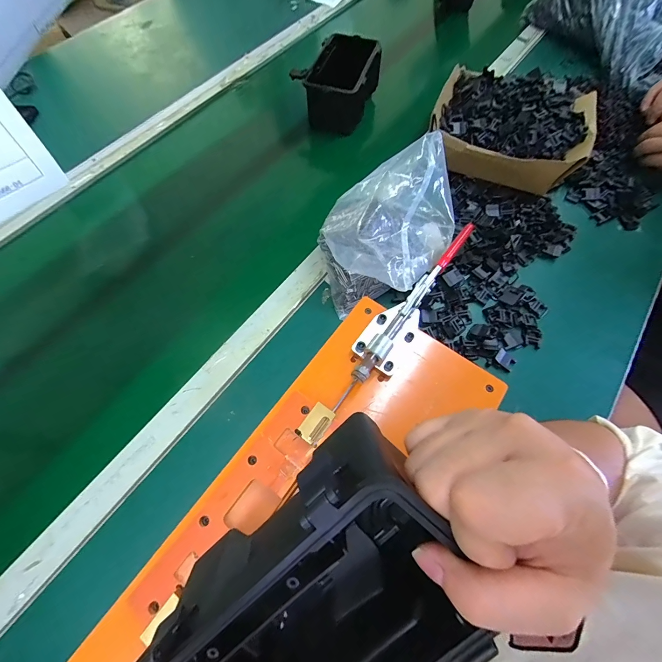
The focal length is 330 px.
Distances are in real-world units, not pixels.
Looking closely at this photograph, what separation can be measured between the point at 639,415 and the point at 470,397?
0.539 m

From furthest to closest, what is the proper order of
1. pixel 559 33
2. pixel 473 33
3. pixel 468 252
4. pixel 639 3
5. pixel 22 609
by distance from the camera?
pixel 473 33
pixel 559 33
pixel 639 3
pixel 468 252
pixel 22 609

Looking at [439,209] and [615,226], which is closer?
[439,209]

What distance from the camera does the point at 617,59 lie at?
0.600m

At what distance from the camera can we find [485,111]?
52.0cm

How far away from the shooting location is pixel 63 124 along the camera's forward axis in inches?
27.00

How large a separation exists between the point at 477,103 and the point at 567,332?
39.0 cm

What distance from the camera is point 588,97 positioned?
1.706 ft

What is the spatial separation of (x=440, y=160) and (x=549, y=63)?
55.3 centimetres

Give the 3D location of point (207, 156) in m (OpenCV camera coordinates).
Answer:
(-0.281, -0.399, 0.756)

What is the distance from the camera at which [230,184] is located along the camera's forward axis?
0.806 metres

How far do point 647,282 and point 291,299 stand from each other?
0.560 meters

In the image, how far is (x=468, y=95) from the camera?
540mm

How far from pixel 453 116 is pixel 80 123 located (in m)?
0.753

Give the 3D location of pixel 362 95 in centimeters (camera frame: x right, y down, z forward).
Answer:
(5.7, -42.1, 59.3)

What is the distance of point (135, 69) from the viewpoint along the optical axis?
71.6 centimetres

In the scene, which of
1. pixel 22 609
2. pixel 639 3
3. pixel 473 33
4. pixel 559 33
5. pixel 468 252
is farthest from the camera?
pixel 473 33

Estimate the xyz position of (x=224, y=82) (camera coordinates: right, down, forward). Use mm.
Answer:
(-217, -504, 673)

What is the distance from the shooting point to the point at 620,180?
0.532 meters

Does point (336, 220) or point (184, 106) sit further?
point (184, 106)

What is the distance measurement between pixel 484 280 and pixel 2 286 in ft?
4.196

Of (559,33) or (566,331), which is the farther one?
(559,33)

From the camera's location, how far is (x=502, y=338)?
43.6 cm
